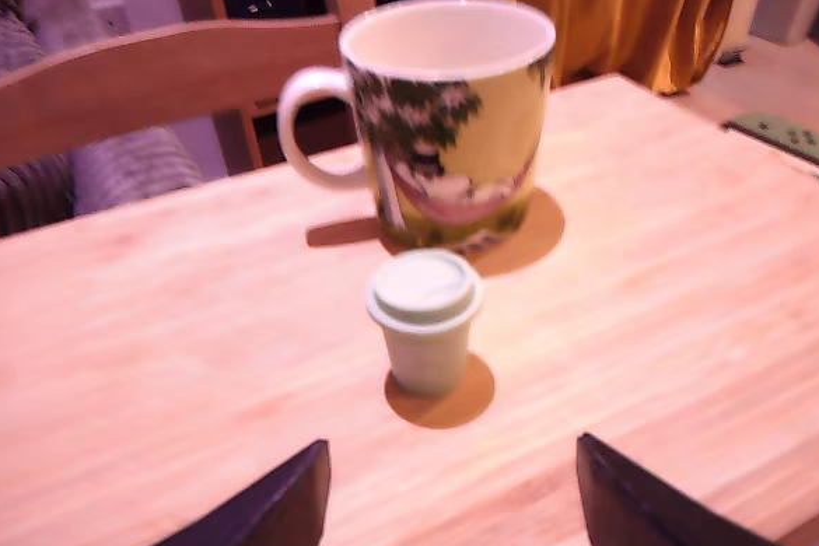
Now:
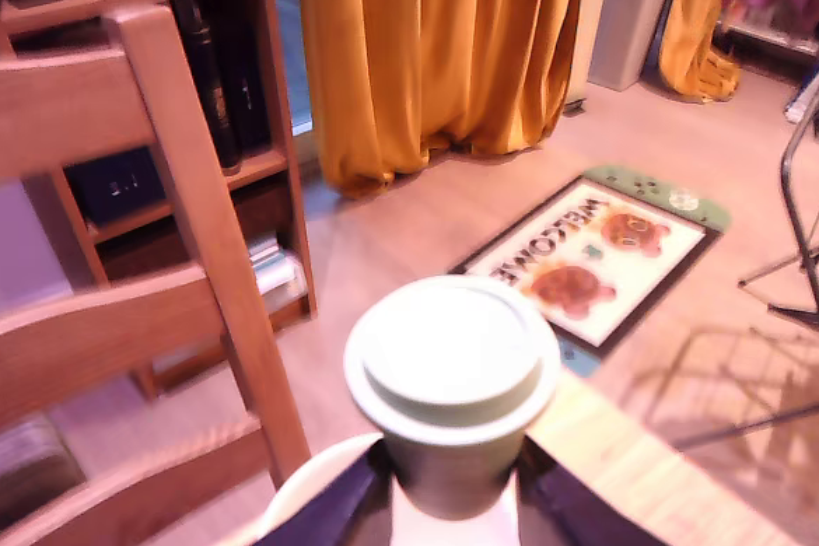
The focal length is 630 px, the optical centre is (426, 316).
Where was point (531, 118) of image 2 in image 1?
[681, 61]
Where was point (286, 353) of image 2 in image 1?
hidden
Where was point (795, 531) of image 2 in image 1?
out of view
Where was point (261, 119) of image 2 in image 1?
hidden
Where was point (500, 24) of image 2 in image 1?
out of view
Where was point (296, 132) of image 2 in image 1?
hidden
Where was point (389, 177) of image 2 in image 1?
hidden
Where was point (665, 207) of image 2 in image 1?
out of view
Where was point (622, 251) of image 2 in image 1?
hidden
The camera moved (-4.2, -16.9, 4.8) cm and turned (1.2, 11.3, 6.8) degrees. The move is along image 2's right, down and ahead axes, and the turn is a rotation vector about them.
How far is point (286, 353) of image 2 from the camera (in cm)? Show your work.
Match in image 1: hidden, so can't triangulate
Estimated depth ≈ 136.5 cm
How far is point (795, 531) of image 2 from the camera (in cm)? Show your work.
Match in image 1: out of view, so can't triangulate
Estimated depth ≈ 107.6 cm
